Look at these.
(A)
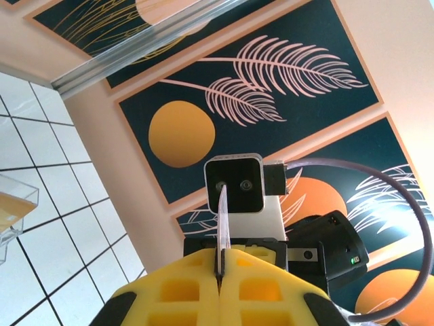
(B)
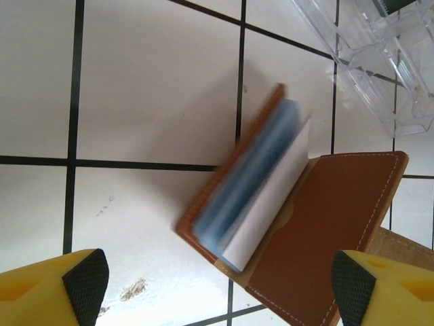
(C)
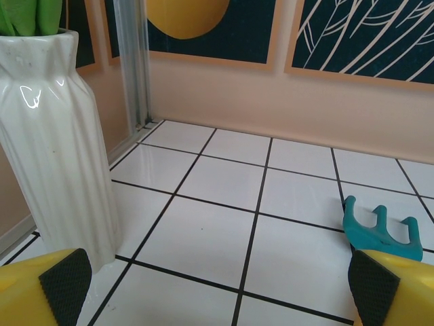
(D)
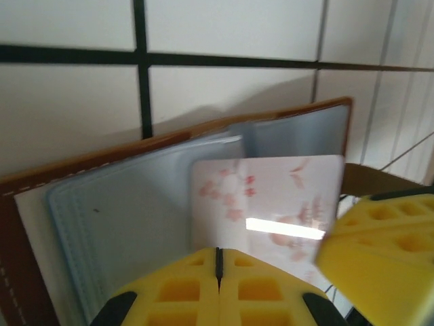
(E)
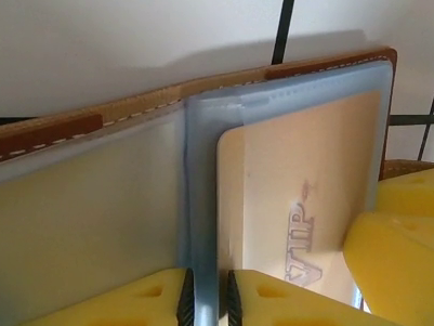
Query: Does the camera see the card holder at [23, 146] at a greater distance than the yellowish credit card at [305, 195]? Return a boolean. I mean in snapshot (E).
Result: false
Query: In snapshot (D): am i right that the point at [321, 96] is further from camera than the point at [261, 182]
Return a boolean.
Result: true
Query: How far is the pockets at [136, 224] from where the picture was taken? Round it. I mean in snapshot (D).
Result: 8 cm
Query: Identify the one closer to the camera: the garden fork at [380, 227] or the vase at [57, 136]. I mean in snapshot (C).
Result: the vase
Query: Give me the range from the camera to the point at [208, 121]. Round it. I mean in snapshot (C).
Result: 52 cm
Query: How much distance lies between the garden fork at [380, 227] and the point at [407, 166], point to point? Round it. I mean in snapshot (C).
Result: 21 cm
